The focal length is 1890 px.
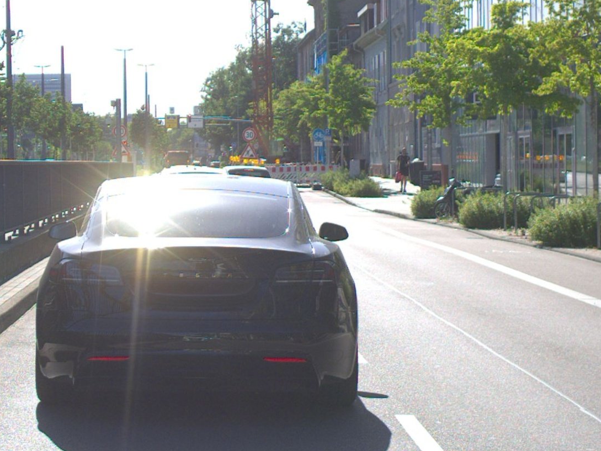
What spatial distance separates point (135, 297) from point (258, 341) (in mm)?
727

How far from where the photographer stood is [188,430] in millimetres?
10825

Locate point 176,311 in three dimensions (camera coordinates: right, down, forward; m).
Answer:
(-0.69, 0.47, 10.44)

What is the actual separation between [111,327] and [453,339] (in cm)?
656

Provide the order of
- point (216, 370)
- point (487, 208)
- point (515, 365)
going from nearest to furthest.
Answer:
point (216, 370), point (515, 365), point (487, 208)

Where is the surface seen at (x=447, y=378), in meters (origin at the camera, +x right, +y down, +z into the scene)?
(1.05, 1.09, 13.67)

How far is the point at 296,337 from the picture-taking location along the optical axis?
411 inches

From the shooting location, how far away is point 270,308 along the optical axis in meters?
10.4

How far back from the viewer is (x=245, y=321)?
10.5 meters

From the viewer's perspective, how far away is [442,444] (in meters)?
10.6

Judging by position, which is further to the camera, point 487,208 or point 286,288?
point 487,208

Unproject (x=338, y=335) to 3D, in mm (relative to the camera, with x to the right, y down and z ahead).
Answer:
(214, 615, 10626)

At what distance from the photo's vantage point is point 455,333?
682 inches

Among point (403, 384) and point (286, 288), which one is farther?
point (403, 384)

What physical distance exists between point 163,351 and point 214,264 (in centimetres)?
56

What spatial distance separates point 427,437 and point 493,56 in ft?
116

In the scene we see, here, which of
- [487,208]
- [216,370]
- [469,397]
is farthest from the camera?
[487,208]

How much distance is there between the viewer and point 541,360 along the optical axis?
1521cm

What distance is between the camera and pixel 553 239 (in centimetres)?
3656

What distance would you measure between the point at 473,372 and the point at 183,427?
355 cm

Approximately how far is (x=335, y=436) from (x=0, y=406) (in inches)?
93.0

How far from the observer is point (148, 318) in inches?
409
